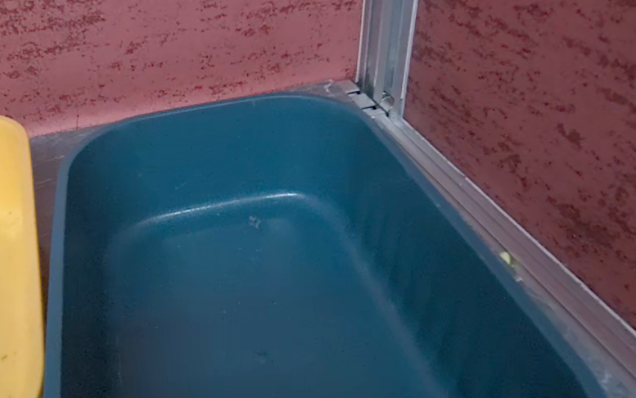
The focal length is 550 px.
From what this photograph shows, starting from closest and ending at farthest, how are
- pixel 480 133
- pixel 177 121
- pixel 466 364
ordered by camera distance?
pixel 466 364
pixel 177 121
pixel 480 133

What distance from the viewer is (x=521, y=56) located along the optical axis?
399 millimetres

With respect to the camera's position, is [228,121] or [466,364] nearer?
[466,364]

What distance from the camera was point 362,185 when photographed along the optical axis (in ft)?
1.000

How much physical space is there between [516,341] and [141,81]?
0.359 metres

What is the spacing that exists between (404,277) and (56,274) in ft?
0.519

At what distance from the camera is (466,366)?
0.237 metres

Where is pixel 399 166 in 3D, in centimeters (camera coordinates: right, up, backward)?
(3.4, 1.4, -27.0)

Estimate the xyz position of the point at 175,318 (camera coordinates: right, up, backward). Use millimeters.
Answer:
(-72, -55, -266)

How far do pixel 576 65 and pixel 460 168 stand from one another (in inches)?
5.46

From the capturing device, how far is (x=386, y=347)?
264mm

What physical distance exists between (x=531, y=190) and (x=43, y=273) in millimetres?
329

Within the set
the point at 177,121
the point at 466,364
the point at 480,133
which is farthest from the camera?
the point at 480,133

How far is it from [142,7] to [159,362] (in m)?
0.287

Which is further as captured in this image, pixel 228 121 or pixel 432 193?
pixel 228 121

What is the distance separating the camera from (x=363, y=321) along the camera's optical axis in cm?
27.4

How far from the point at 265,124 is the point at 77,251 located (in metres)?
0.133

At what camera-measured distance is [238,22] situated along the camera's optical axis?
46.7 cm

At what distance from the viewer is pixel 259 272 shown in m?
0.296

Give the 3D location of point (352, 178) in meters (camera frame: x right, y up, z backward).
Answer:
(0.016, 0.011, -0.316)

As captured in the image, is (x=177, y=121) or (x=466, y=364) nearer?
(x=466, y=364)

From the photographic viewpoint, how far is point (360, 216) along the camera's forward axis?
31.0 centimetres

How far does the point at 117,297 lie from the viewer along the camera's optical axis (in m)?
0.271
